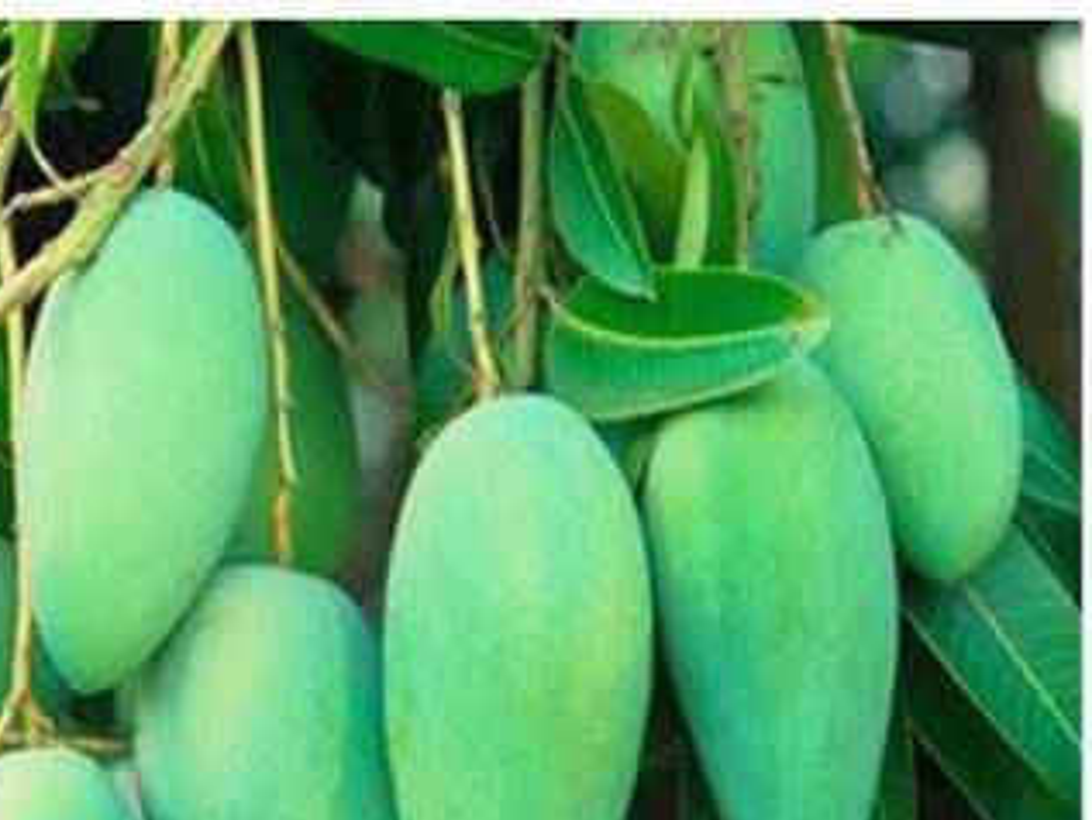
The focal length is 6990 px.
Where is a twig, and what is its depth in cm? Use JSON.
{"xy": [266, 298], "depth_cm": 169.2}
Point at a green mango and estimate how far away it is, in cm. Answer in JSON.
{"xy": [518, 670], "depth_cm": 160.9}
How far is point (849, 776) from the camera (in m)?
1.659
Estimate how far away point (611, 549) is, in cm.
162.4
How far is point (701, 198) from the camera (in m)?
1.714
